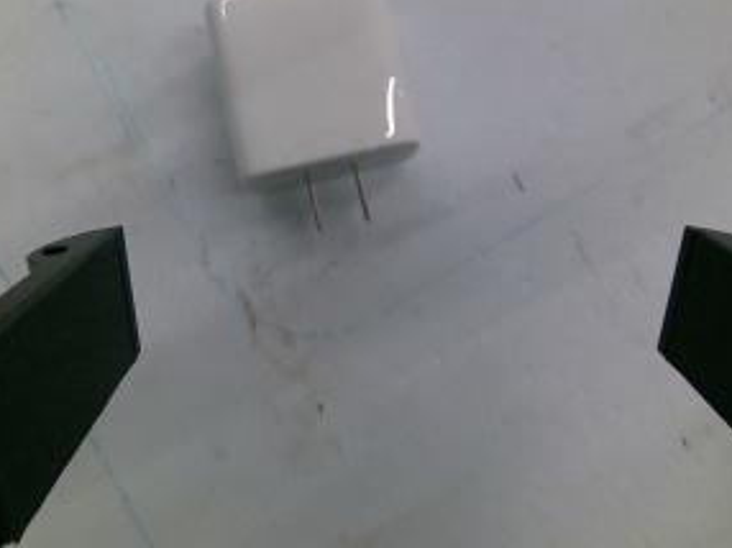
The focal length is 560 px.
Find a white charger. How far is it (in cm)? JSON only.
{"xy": [305, 39], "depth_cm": 13.5}
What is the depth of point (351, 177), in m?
0.161
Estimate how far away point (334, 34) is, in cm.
13.5
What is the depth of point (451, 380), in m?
0.155
